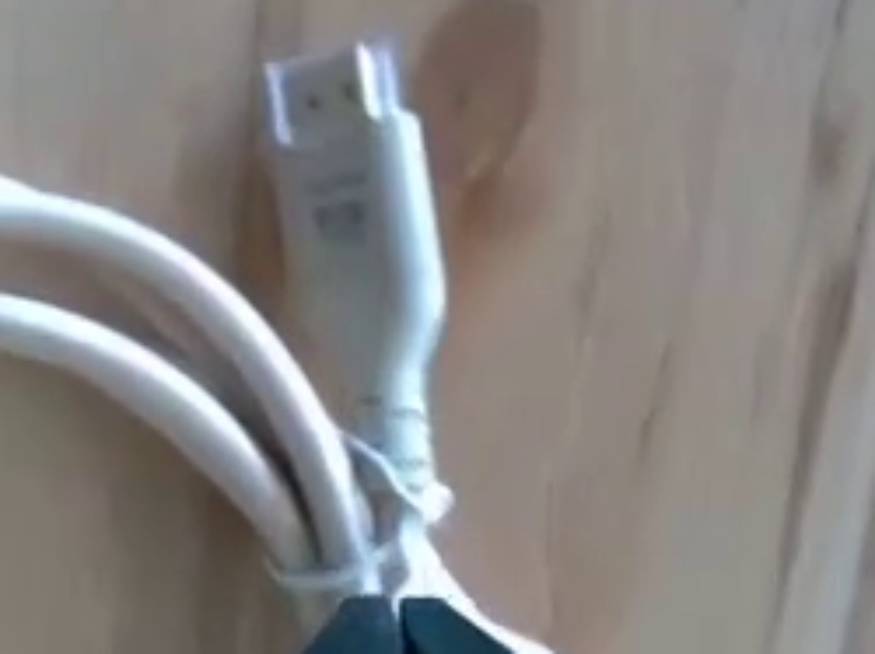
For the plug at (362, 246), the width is 0.8 inches.
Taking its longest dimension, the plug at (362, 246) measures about 2.1 inches.
